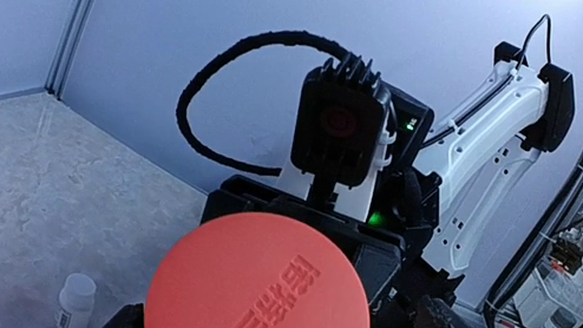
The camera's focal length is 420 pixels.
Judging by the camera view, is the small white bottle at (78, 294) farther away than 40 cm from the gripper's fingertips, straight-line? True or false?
false
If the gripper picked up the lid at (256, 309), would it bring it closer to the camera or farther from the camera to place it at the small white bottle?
farther
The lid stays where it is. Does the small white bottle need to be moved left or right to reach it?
right
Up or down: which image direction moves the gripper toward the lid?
up
